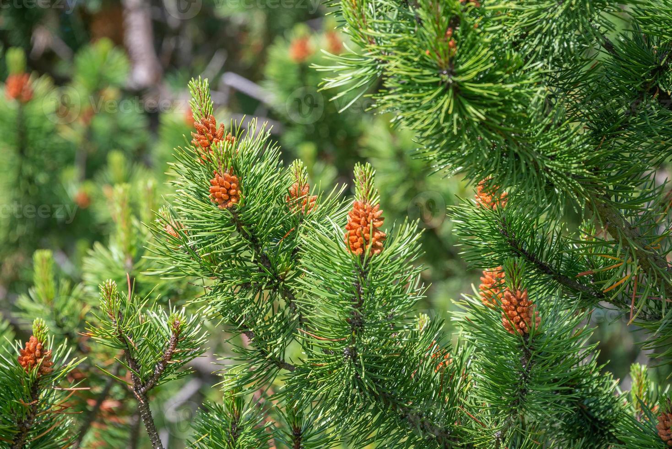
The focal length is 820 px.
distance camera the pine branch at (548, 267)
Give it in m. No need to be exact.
0.75m
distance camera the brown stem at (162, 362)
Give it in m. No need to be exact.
0.70m
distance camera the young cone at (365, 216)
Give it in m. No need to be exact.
0.63m
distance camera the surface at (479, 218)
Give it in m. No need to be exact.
0.75m
